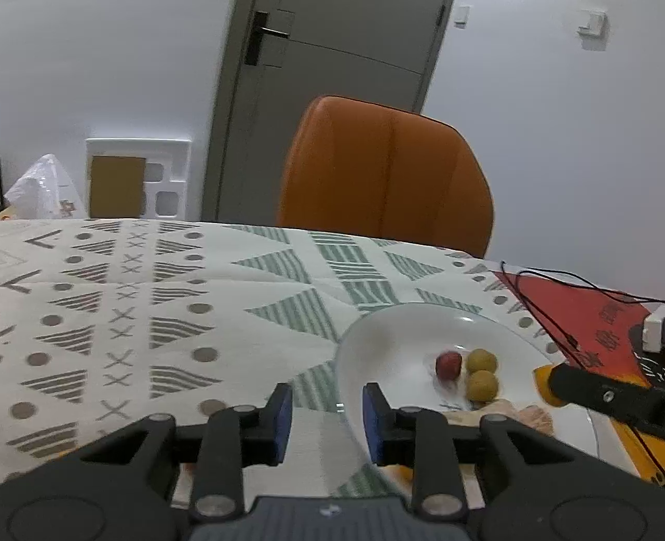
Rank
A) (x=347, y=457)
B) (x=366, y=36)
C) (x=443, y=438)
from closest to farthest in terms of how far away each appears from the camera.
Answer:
(x=443, y=438)
(x=347, y=457)
(x=366, y=36)

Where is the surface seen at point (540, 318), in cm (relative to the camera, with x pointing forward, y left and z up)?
(44.2, -26.7, -5.7)

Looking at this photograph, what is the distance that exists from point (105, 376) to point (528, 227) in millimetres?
1139

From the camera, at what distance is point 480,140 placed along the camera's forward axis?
126.8 centimetres

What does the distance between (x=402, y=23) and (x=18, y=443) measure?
1.78 meters

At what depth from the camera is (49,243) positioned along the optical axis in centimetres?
32.9

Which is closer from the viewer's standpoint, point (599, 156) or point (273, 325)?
point (273, 325)

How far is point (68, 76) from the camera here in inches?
45.33

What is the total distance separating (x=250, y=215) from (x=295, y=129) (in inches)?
16.99

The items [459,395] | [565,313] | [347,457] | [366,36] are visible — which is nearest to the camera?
[347,457]

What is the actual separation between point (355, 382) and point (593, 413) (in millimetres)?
232

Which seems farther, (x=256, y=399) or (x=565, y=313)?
(x=565, y=313)

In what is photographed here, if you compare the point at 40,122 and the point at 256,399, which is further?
the point at 40,122

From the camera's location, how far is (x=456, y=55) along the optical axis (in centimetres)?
138.4

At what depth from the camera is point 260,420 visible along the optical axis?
0.10 meters

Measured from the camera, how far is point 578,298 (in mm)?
547

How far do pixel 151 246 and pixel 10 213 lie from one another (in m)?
1.41

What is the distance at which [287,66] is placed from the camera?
1.41m

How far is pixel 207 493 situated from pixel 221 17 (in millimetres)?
1621

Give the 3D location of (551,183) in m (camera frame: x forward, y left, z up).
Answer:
(0.969, -0.628, 0.261)

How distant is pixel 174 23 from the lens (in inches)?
46.97

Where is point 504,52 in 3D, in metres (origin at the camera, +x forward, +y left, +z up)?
(1.114, -0.604, 0.783)

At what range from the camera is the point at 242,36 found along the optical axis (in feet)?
4.25
